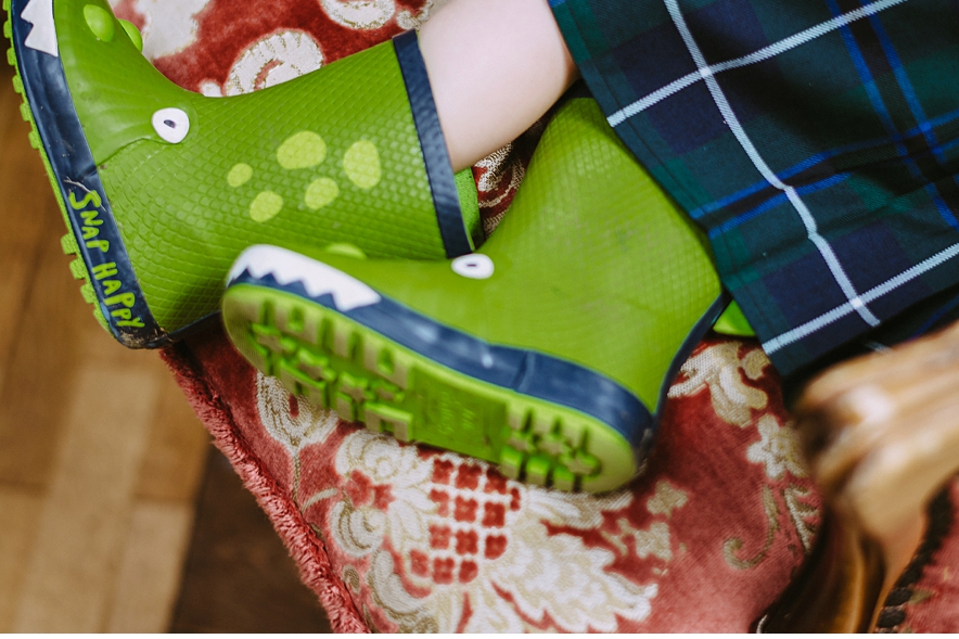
I want to know how far the green rubber boot seen at column 503, row 322 is from the boot sole seen at column 420, row 393. Report lengths in metres. Leave out the unit.

0.041

Can you estimate how long the boot sole seen at column 420, row 393 is (metres)? Leave out the unit.

0.164

Guess how far the green rubber boot seen at column 503, row 322 is from the lens. Report lengths in metres. Leave out the unit.

0.383

